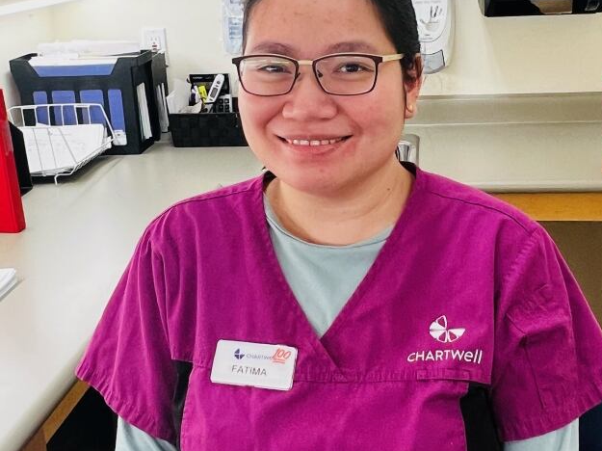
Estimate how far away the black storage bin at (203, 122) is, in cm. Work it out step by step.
Endpoints: (168, 122), (241, 122)
True size ≈ 20.7 cm
Size in pixels = 241 − 168 = 73 px
Focal length ≈ 870 px
Distance from the camera = focal length × true size ÷ size in pixels = 870 × 20.7 ÷ 73 = 246.7 cm
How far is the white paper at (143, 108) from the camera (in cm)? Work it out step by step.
Endpoints: (139, 84), (147, 139)
True size ≈ 16.0 cm
Size in pixels = √((147 − 139)² + (139 − 84)²) = 56 px
Distance from the camera = focal length × true size ÷ size in pixels = 870 × 16.0 ÷ 56 = 248.6 cm
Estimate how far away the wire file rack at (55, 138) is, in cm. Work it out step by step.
Endpoints: (12, 124), (109, 124)
True size ≈ 25.4 cm
Size in pixels = 109 − 12 = 97 px
Distance from the camera = focal length × true size ÷ size in pixels = 870 × 25.4 ÷ 97 = 227.8 cm
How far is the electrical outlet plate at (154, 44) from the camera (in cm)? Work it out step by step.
Endpoints: (162, 26), (166, 66)
True size ≈ 11.7 cm
Size in pixels = √((166 − 162)² + (66 − 26)²) = 40 px
Distance from the camera = focal length × true size ÷ size in pixels = 870 × 11.7 ÷ 40 = 254.5 cm
